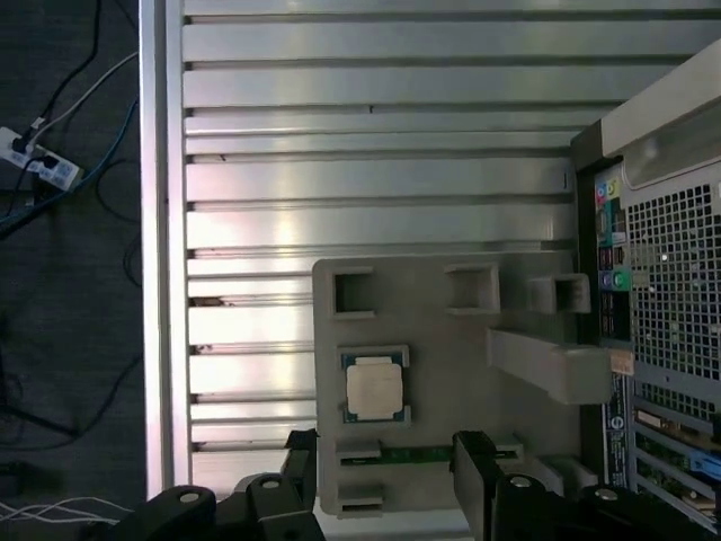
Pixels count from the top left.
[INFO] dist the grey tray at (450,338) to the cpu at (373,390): 76 mm
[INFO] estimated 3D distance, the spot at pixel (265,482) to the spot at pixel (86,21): 1496 mm
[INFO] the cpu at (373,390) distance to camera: 347 mm
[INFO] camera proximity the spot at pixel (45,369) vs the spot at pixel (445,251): the spot at pixel (445,251)
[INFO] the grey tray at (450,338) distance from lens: 365 mm
